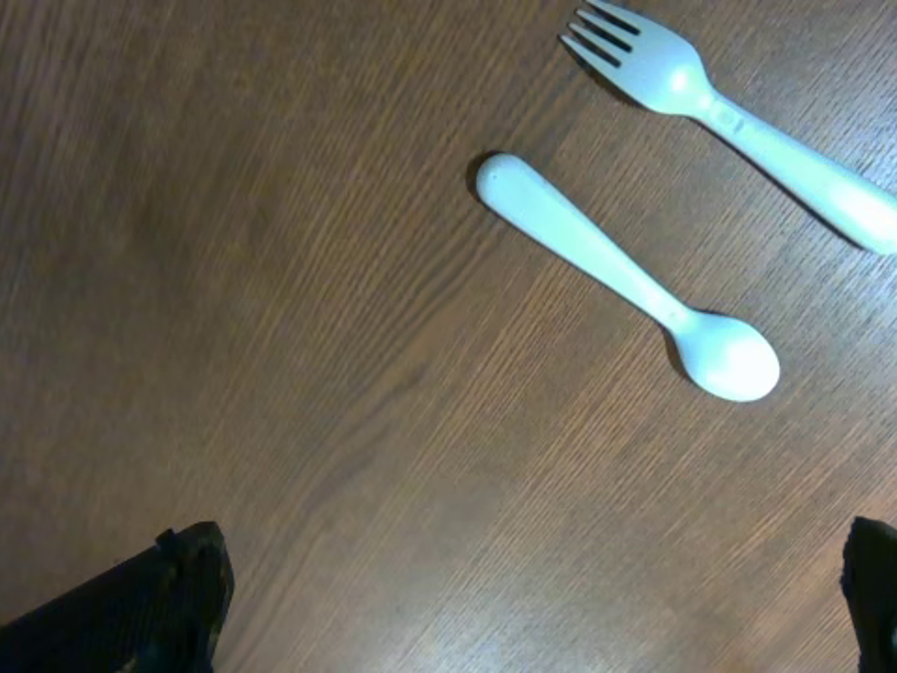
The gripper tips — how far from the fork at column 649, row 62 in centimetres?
From the end effector fingertips to the fork at column 649, row 62 it is 19 cm.
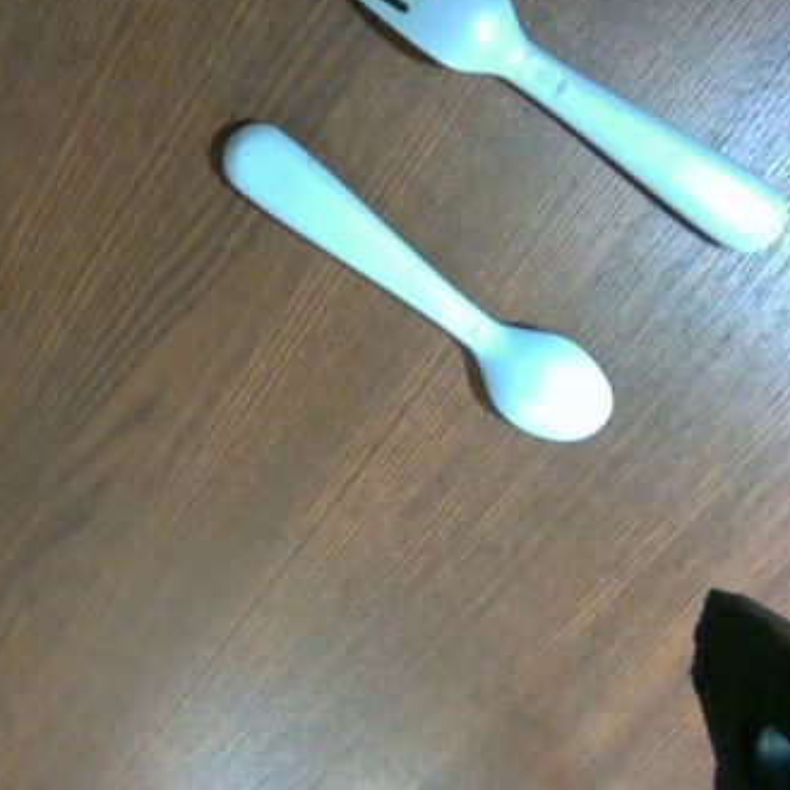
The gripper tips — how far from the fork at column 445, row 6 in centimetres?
From the end effector fingertips to the fork at column 445, row 6 it is 19 cm.
